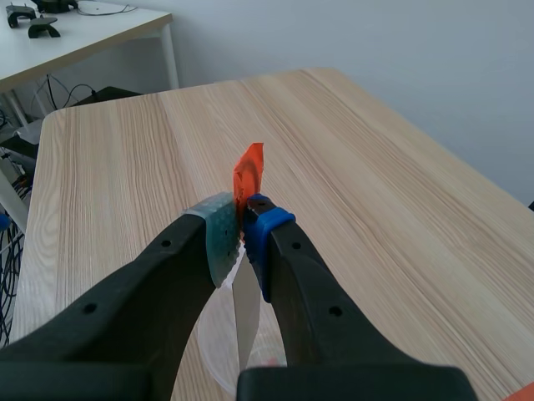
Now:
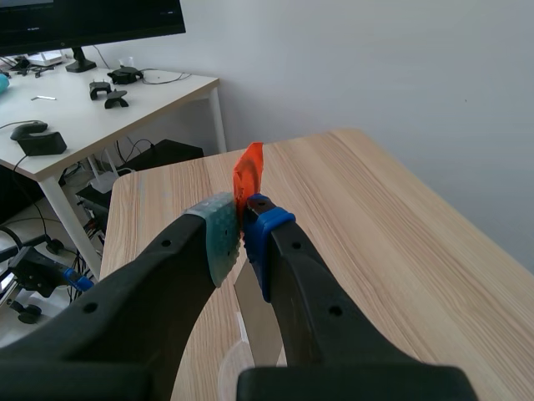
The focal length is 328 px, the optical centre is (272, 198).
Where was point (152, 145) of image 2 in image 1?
[93, 92]
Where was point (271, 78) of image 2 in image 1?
[233, 14]
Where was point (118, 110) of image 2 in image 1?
[47, 41]
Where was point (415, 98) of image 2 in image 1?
[390, 39]
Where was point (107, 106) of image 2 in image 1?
[31, 35]
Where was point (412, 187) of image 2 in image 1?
[396, 125]
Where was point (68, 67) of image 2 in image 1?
out of view
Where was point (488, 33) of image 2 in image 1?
out of view
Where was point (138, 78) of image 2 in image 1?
[71, 8]
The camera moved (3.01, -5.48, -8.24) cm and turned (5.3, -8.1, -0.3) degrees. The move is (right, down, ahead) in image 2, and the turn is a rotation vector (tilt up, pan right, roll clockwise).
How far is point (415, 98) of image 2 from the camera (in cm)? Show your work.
Same point in image 1: (390, 39)
Lens distortion: small
With the camera's turn undone = (390, 39) rotated by (-5.3, 8.1, 0.3) degrees = (440, 67)
Parallax in y = 67 - 98 = -31 px
Pixels from centre = 67 - 198 = -131 px
Depth = (focal length * move down - pixels from centre * move ahead) / parallax = (328 * (-5.48) - (-131) * (-8.24)) / (-31) = (-1797.44 - 1079.44) / (-31) = -2876.88 / (-31) = 92.8 cm
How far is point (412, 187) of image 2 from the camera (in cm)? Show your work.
Same point in image 1: (396, 125)
Lens distortion: small
With the camera's turn undone = (396, 125) rotated by (-5.3, 8.1, 0.3) degrees = (450, 153)
Parallax in x = 450 - 412 = 38 px
Pixels from centre = 450 - 272 = 178 px
Depth = (focal length * move right - pixels from centre * move ahead) / parallax = (328 * 3.01 - 178 * (-8.24)) / 38 = (987.28 - (-1466.72)) / 38 = 2454 / 38 = 64.6 cm
